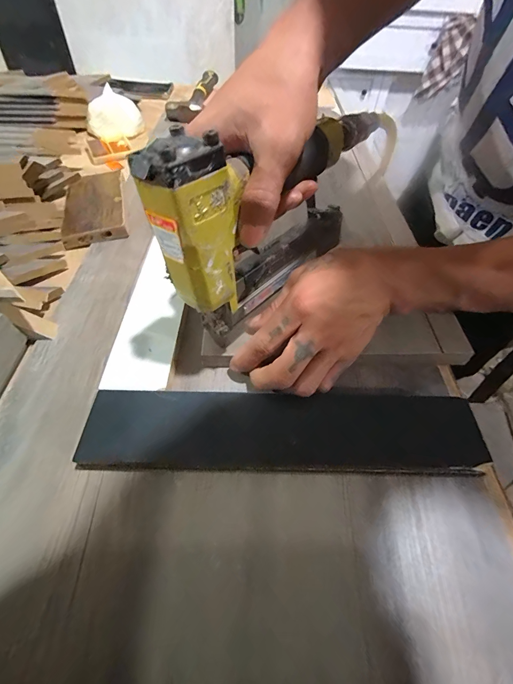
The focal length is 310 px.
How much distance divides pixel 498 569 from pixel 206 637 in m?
0.180

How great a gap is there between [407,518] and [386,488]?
0.067 ft

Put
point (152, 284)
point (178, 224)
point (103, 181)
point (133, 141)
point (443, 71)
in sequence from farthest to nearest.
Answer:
point (443, 71), point (133, 141), point (103, 181), point (152, 284), point (178, 224)

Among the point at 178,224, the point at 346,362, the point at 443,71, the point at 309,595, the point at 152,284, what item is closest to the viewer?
the point at 178,224

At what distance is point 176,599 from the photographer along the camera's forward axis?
18.6 centimetres

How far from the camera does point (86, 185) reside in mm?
442

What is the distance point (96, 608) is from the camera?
183 mm

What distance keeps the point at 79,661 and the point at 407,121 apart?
2.097 meters

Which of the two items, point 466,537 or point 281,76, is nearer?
point 281,76

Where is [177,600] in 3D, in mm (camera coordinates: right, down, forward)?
(-45, 149, 186)

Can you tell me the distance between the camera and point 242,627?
0.178m

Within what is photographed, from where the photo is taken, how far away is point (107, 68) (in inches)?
66.24

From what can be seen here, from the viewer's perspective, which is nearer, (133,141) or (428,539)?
(428,539)

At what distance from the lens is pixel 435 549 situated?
199 millimetres

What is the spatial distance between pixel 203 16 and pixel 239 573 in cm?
233.9

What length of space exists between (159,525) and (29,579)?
77 mm

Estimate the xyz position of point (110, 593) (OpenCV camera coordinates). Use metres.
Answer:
(-0.084, 0.146, 0.187)

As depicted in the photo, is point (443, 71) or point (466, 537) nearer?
point (466, 537)

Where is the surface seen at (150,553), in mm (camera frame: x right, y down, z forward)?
(-65, 130, 198)

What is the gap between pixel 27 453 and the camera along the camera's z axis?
0.775 feet

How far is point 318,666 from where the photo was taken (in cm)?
16.8

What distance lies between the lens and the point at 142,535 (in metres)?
0.203

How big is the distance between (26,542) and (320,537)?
7.28 inches
